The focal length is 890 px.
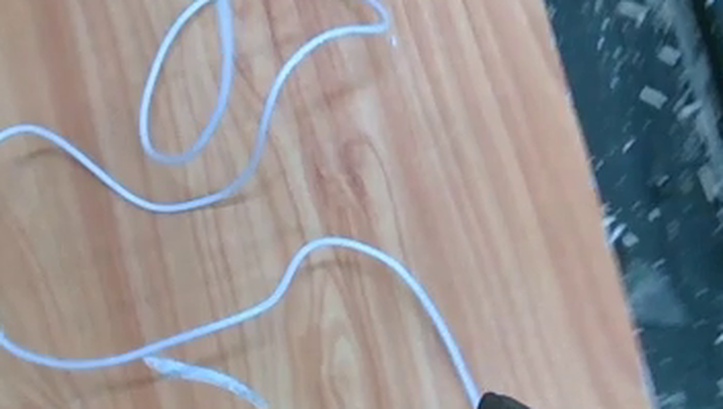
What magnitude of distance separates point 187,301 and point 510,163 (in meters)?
0.09

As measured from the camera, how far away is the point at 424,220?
23.7 centimetres

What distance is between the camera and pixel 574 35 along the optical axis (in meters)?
0.25

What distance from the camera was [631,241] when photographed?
24.4 cm

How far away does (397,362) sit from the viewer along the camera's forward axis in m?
0.23

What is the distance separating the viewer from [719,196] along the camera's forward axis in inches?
9.75

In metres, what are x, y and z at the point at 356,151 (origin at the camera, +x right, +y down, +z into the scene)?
(-0.002, -0.013, 0.237)

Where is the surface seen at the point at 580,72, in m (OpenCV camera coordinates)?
(0.056, -0.033, 0.249)

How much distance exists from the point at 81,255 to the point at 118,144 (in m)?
0.03

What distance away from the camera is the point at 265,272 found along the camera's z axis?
232mm

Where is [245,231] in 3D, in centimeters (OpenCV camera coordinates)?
(-3.1, 0.7, 23.2)

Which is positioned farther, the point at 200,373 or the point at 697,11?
the point at 697,11

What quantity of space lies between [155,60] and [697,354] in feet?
0.53

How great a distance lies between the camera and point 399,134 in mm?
238

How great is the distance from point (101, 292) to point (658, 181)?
0.15 meters

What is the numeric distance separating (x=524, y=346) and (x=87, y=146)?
0.413 feet

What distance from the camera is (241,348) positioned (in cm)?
23.0

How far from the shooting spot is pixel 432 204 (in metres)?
0.24

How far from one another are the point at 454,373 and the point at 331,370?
0.105 ft
